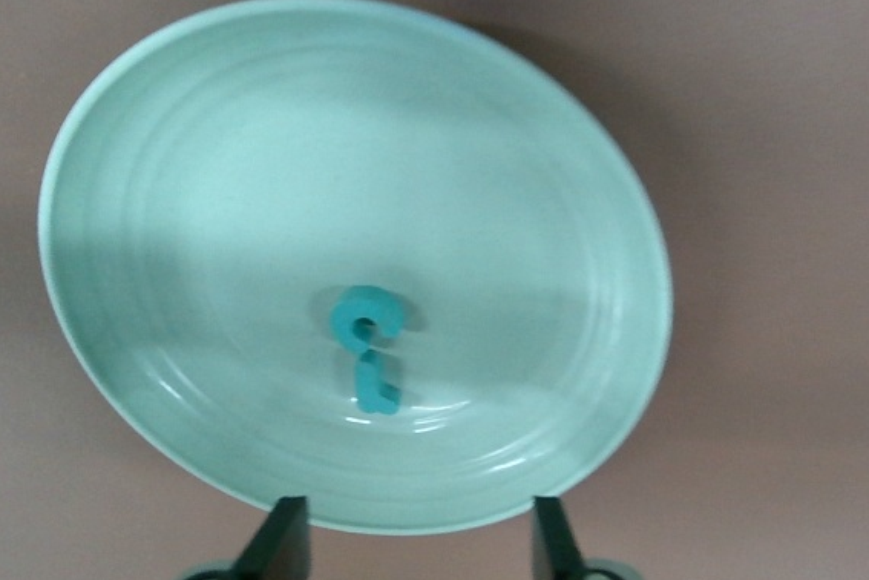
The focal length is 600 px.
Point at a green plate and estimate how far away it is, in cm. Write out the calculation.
Position in the image: (193, 140)
Endpoints: (46, 170), (665, 360)
Apparent span = √((665 − 46)² + (360 − 170)²) = 648 px
Physical span ≈ 19.0 cm
Depth = focal length × physical span / apparent span = 600 × 19.0 / 648 = 17.6 cm
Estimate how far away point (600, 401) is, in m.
0.208
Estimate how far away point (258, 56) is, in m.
0.162
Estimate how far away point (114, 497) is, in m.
0.288
